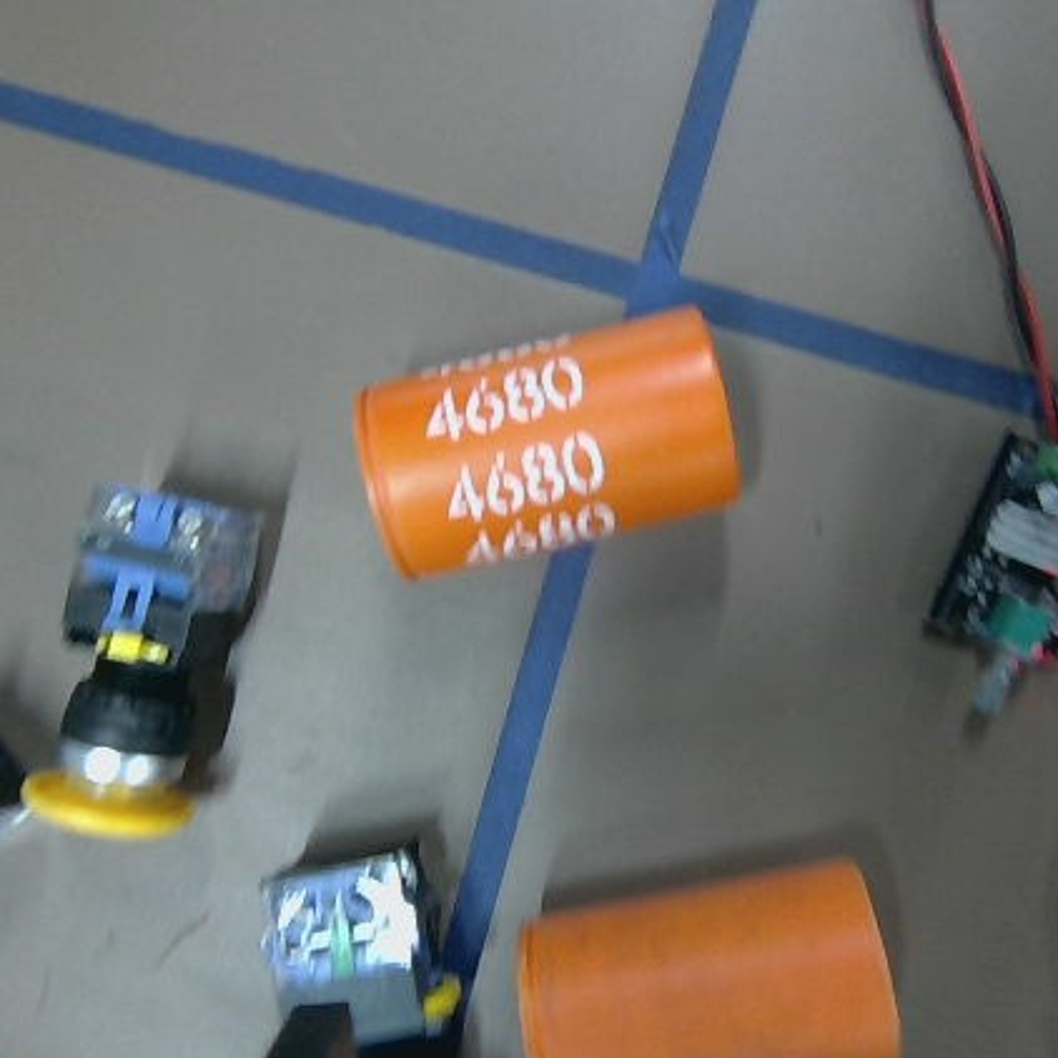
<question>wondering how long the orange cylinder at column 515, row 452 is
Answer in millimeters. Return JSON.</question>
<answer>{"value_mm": 79}</answer>
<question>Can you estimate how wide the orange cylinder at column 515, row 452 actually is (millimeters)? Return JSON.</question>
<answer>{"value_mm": 45}</answer>
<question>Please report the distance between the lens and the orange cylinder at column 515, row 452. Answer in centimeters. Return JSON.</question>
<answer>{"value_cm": 24.9}</answer>
